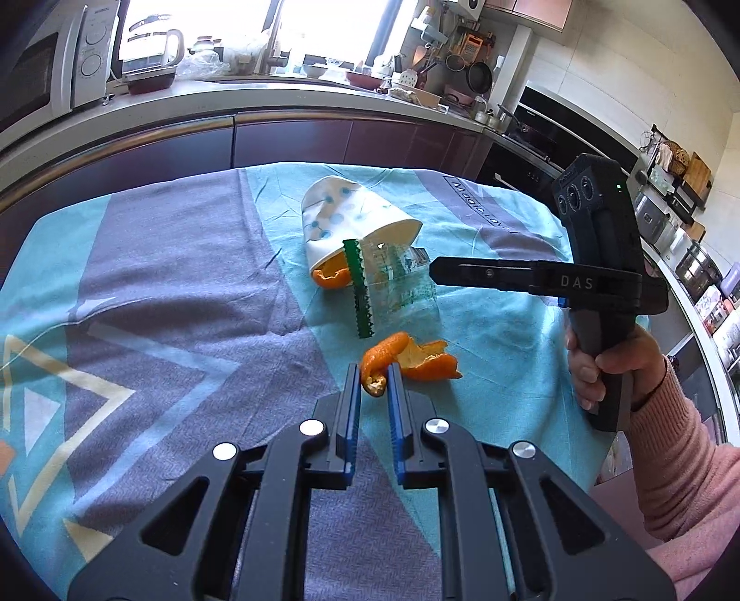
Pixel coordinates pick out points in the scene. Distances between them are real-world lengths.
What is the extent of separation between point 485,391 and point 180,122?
1.863ft

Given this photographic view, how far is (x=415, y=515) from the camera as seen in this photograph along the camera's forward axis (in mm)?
111

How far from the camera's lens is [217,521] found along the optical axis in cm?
4.1

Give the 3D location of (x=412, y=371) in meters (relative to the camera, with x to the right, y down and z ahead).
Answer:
(0.020, 0.036, 0.137)

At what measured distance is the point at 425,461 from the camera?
69 millimetres

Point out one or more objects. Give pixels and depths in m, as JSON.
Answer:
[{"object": "cloth", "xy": [162, 287], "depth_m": 0.155}, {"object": "peel", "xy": [407, 358], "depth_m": 0.137}]

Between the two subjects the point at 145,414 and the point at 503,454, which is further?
the point at 145,414

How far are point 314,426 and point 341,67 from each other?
4.995ft

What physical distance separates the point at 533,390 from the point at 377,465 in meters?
0.14

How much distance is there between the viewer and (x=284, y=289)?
0.19m

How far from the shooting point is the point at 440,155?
114.2cm

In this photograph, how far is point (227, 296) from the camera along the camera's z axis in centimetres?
16.6

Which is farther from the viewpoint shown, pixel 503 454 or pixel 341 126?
pixel 341 126

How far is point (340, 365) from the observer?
16.2cm

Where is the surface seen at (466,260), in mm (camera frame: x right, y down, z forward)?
(59, -25, 173)

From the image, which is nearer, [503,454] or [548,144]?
[503,454]

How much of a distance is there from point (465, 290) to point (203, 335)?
0.702ft

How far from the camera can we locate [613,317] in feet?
0.47
